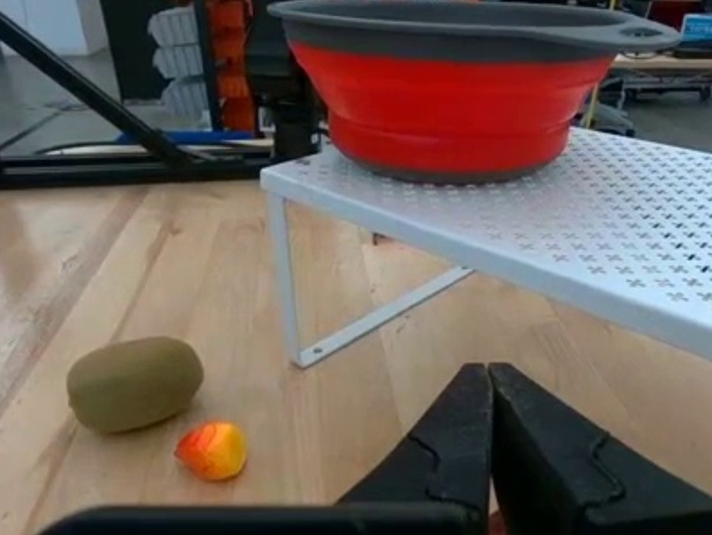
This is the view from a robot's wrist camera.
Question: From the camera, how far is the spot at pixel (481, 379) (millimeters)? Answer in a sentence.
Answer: Along the camera's viewing axis, the spot at pixel (481, 379) is 93 mm out.

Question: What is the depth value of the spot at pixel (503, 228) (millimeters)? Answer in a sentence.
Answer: Looking through the camera, the spot at pixel (503, 228) is about 252 mm away.

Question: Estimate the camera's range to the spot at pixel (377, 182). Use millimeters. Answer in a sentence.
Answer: The estimated depth of the spot at pixel (377, 182) from the camera is 305 mm.

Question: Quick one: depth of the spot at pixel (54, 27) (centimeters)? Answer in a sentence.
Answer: The spot at pixel (54, 27) lies at roughly 507.4 cm from the camera.

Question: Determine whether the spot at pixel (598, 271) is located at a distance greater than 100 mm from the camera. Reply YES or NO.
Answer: YES.

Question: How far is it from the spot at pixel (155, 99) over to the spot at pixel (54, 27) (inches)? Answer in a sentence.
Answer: The spot at pixel (155, 99) and the spot at pixel (54, 27) are 59.2 in apart.

